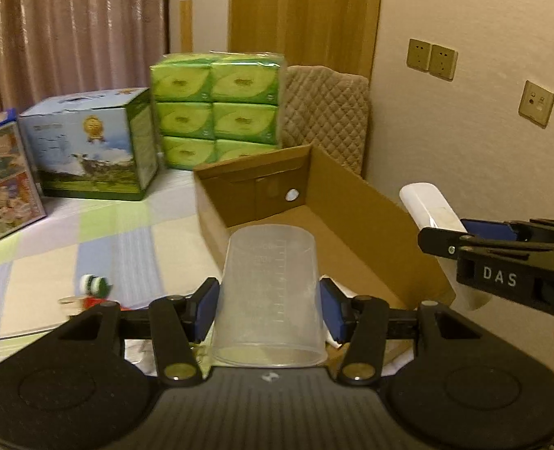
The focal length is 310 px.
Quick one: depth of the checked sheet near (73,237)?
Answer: 18.8in
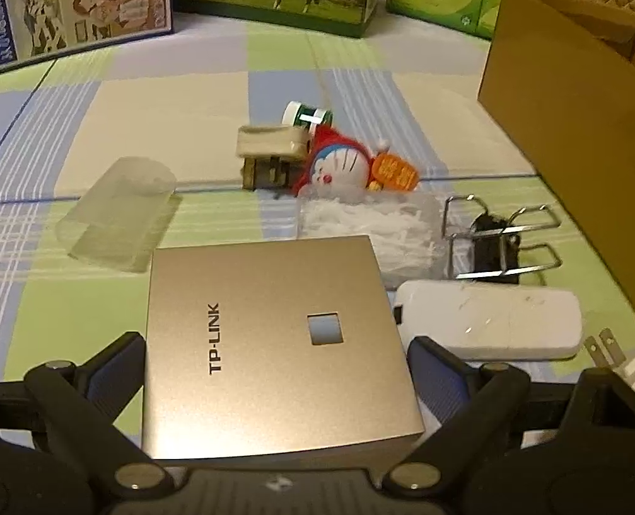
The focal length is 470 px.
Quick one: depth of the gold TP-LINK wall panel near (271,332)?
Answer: 6.2in
